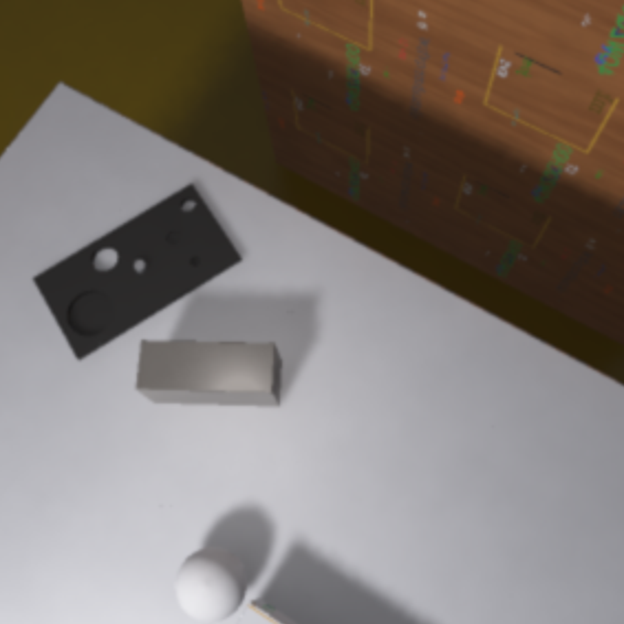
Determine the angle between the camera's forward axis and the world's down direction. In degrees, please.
18

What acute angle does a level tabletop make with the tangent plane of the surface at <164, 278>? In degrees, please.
0

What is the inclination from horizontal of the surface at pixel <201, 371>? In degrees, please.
0

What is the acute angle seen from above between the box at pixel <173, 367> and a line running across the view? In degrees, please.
2

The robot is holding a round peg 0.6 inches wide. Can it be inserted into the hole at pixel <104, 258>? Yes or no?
Yes

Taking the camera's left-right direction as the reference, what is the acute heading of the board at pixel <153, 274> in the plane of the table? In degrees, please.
33

